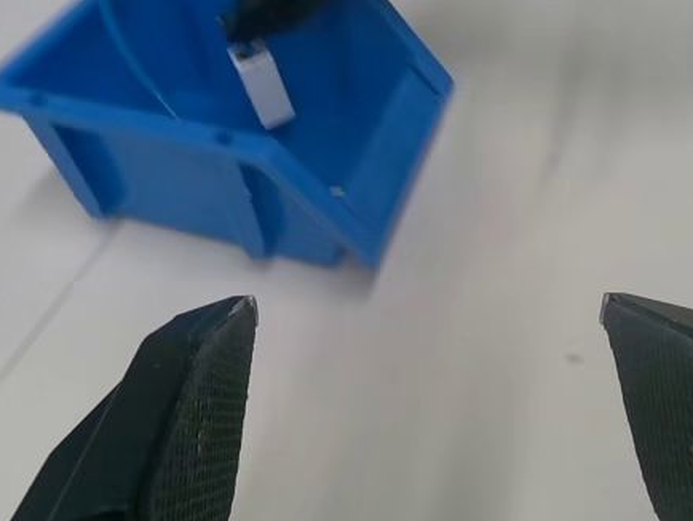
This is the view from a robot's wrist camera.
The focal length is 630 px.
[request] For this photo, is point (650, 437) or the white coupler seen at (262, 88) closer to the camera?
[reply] point (650, 437)
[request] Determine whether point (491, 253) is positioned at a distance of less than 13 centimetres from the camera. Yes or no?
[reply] no
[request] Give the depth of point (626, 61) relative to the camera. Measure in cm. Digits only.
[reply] 34.8
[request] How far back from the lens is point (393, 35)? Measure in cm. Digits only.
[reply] 29.4
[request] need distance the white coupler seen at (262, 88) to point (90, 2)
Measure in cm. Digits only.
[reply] 8.8
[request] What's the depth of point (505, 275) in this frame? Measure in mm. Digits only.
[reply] 272
